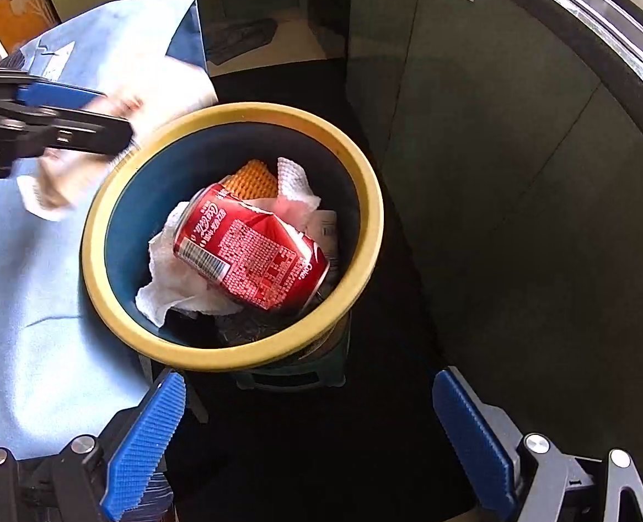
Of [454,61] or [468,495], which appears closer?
[454,61]

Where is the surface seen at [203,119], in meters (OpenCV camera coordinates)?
(-0.100, -0.124, 0.265)

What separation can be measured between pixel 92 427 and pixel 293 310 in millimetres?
166

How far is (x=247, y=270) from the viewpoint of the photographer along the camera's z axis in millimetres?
239

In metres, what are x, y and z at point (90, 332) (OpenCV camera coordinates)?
(-0.168, 0.049, 0.202)

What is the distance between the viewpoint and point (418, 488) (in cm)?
65.4

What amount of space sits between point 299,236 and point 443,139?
42.2cm

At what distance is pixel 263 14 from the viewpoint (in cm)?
146.0

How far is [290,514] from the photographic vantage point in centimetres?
63.5

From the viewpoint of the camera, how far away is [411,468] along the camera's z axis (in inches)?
26.59

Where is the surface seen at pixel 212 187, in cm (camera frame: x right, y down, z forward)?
(-8.1, -5.5, 24.0)

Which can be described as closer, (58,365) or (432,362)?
(58,365)

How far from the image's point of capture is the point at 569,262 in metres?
0.299

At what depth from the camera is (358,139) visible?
1.044 metres

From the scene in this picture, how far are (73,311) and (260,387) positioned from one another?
54.9 centimetres

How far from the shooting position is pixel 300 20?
1.508m

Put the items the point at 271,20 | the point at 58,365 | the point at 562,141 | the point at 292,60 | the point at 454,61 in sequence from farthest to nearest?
the point at 271,20
the point at 292,60
the point at 454,61
the point at 562,141
the point at 58,365

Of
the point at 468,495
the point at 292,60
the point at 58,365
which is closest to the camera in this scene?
the point at 58,365

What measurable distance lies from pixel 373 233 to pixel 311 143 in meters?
0.104

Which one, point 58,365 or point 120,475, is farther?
point 58,365

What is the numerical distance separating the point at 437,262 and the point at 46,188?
674 millimetres

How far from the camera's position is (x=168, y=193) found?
30.4 centimetres

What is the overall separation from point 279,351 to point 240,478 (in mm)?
690
